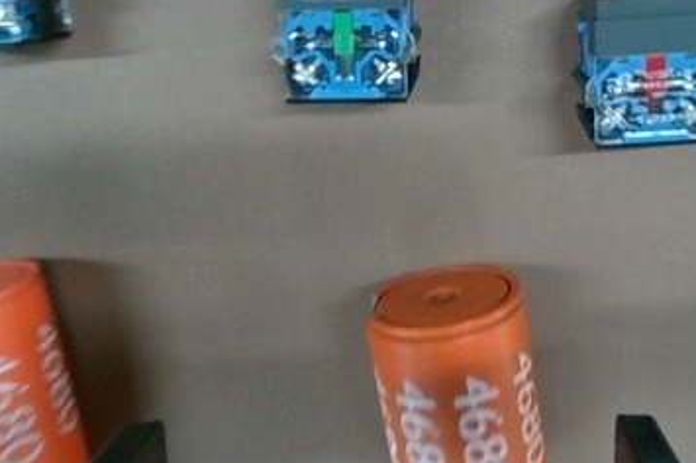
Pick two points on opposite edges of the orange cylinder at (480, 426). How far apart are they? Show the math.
True size ≈ 4.3 cm
Edges: (387, 439), (541, 418)
Size in pixels = sqrt((541 - 387)^2 + (439 - 418)^2) = 155 px
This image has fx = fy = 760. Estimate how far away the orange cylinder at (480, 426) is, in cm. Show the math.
Distance from the camera = focal length * true size / size in pixels = 760 * 4.3 / 155 = 21.1 cm
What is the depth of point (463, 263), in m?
0.236
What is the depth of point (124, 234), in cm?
23.6
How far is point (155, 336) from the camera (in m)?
0.242
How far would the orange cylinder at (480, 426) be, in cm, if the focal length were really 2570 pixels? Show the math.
Distance from the camera = focal length * true size / size in pixels = 2570 * 4.3 / 155 = 71.3 cm
